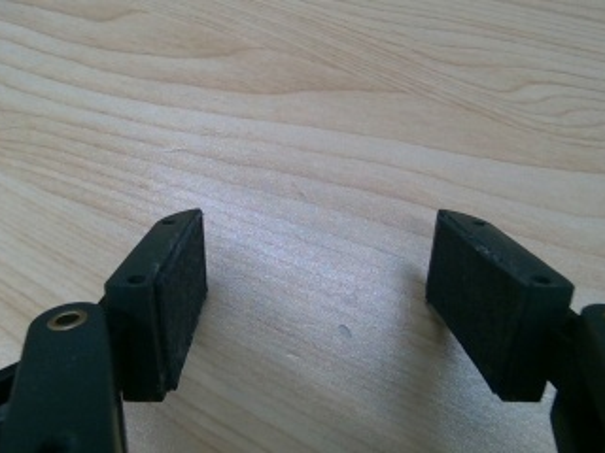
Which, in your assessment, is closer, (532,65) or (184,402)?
(184,402)

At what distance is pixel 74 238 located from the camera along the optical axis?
0.11m

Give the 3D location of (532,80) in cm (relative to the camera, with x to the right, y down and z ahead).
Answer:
(8.3, -5.3, 15.1)

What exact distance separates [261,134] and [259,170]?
1.5cm

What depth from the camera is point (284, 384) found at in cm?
9.8

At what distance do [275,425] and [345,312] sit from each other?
1.26 inches

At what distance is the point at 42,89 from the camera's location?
142 millimetres

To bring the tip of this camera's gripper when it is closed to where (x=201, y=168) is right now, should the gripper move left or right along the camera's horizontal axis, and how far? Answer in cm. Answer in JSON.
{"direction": "left", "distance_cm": 3.6}

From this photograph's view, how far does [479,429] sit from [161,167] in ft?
0.37

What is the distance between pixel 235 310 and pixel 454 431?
5.9 centimetres

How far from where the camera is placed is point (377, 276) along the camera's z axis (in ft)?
0.37

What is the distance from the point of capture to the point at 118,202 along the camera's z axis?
121 mm

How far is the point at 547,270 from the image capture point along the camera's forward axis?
2.78 inches

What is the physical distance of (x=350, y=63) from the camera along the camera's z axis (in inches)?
6.00

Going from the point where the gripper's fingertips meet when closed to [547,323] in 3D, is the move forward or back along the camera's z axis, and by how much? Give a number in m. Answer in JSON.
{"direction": "back", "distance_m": 0.044}

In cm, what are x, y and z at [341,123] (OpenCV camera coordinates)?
(1.3, -3.5, 13.8)

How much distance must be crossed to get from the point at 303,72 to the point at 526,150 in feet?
0.26

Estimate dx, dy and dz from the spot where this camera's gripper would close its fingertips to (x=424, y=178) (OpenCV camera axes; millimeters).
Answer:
(34, -21, 16)

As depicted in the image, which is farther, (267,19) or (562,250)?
(267,19)

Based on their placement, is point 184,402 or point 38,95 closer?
point 184,402

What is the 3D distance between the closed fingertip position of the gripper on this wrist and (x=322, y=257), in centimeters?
0.3

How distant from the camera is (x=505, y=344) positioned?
0.07 metres

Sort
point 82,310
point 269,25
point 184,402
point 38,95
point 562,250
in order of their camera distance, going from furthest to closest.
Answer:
point 269,25, point 38,95, point 562,250, point 184,402, point 82,310

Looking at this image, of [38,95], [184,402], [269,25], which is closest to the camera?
[184,402]

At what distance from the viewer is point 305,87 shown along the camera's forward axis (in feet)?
0.48

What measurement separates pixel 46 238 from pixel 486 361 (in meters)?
0.12

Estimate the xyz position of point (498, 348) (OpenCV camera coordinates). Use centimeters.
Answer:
(3.4, 2.1, 7.3)
